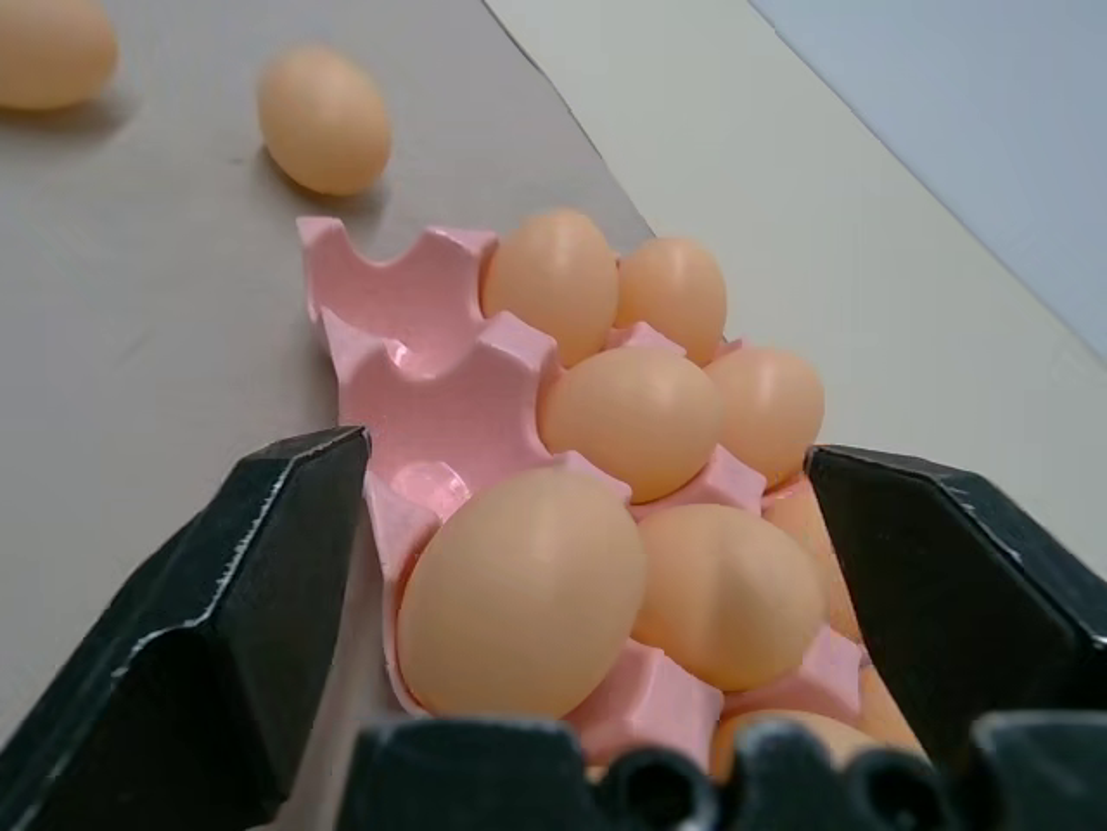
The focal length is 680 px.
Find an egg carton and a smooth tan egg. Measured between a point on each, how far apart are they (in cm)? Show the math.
Egg carton: pixel (443, 381), depth: about 16.7 cm
Smooth tan egg: pixel (521, 601), depth: about 11.1 cm
Difference across the image: about 4.4 cm
Depth difference = 16.7 - 11.1 = 5.6 cm
Distance = sqrt(difference across the image^2 + depth difference^2) = sqrt(4.4^2 + 5.6^2) = 7.1 cm
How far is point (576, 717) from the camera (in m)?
0.12
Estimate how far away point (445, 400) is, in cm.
16.7
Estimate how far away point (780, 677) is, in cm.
13.7
